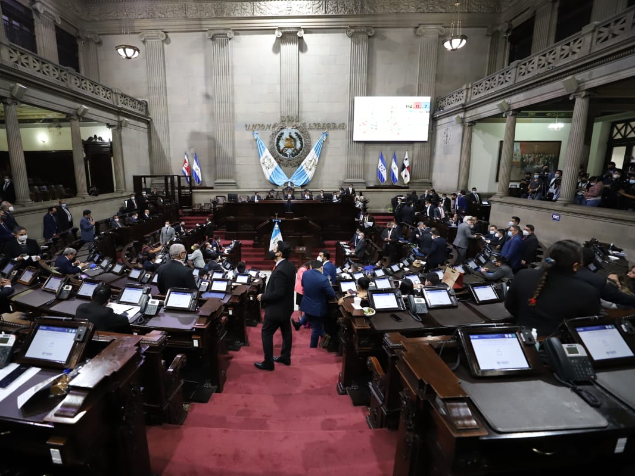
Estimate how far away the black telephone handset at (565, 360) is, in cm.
211.3
